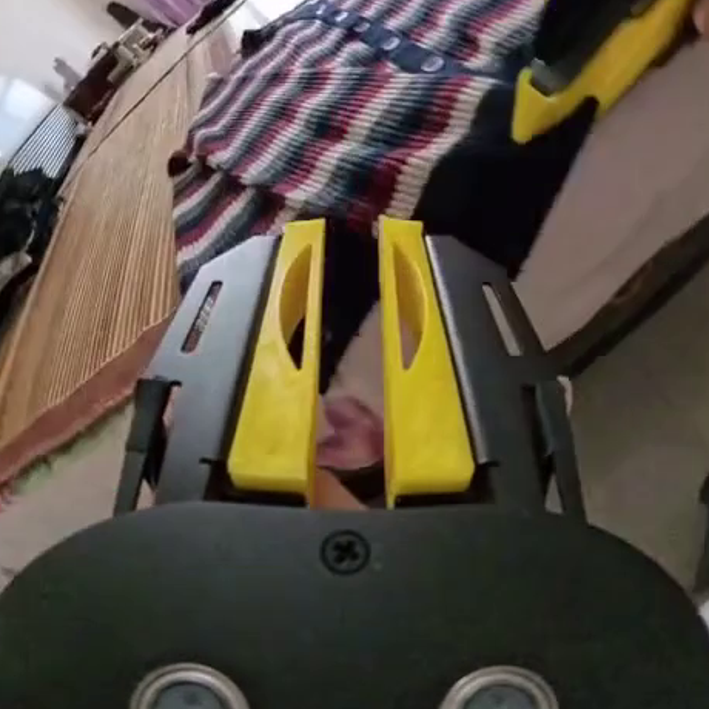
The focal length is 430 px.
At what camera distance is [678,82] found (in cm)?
26.0

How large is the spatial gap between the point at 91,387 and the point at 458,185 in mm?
549

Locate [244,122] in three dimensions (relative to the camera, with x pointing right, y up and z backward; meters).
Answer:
(-0.178, 0.361, -0.605)

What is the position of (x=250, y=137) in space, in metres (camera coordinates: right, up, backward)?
(-0.153, 0.307, -0.560)

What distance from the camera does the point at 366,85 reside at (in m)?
0.43

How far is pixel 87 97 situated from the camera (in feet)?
7.95

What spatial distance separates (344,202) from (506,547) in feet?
1.17

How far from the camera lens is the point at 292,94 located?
54.0 cm

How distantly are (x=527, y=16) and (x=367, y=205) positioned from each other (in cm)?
26.6

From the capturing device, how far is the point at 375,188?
354 mm

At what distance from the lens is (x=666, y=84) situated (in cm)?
26.4

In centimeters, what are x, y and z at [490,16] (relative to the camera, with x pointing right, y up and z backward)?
(16.0, 35.9, -36.3)

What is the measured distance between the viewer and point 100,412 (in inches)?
22.61

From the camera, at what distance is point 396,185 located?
1.106 ft

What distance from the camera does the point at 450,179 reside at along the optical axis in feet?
1.01
